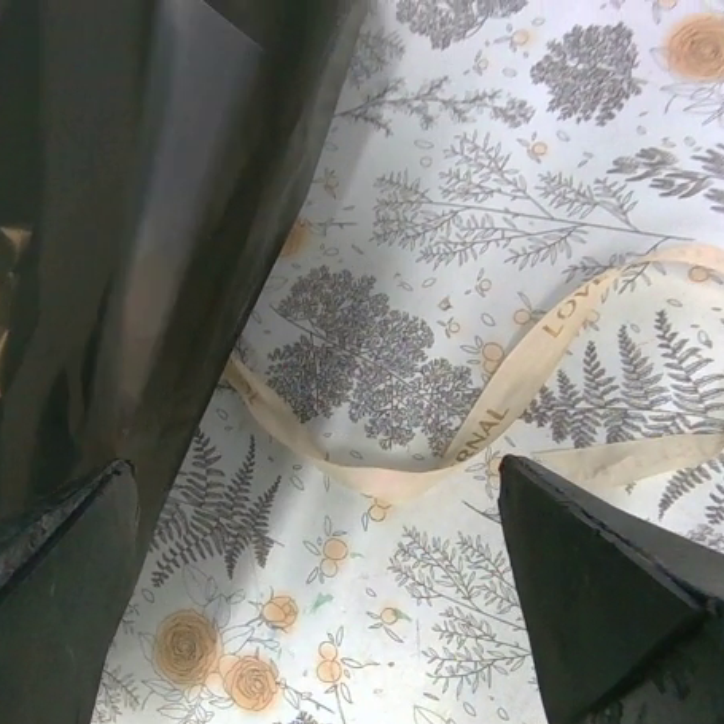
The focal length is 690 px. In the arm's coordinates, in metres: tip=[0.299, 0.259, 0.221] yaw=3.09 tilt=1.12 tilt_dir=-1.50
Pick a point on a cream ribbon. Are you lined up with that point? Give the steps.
Cream ribbon: pixel (619, 462)
Where the gripper would land if it went straight down: (430, 519)
Offset right in the picture: about 0.092 m
Offset up in the picture: about 0.025 m
Picture right, in the arm's axes = (cos(yaw), sin(yaw)) = (cos(3.09), sin(3.09)) = (-0.999, 0.052)
Picture up, in the arm's axes = (-sin(yaw), cos(yaw)) = (-0.052, -0.999)
Move = offset right * picture right + offset up * picture up = 0.092 * (-0.999, 0.052) + 0.025 * (-0.052, -0.999) = (-0.093, -0.020) m
Goal = tip + move = (0.299, 0.259) + (-0.093, -0.020) = (0.206, 0.239) m
Length of the move = sqrt((-0.093)^2 + (-0.020)^2) = 0.095 m
Lined up (within 0.02 m)? 0.095 >= 0.02, so no
